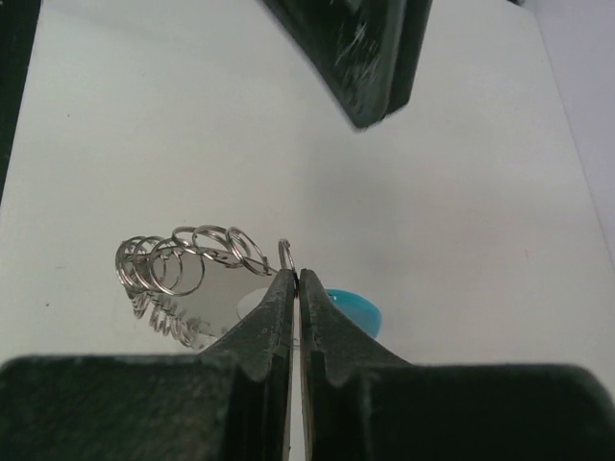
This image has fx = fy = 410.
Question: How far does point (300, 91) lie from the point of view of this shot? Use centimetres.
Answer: It's about 42 centimetres away.

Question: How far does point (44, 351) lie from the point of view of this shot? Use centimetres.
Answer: It's about 26 centimetres away.

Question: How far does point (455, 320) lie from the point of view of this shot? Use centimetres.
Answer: It's about 42 centimetres away.

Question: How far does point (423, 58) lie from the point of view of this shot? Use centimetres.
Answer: It's about 53 centimetres away.

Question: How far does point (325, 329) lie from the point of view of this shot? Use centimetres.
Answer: It's about 9 centimetres away.

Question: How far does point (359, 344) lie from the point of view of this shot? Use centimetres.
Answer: It's about 8 centimetres away.

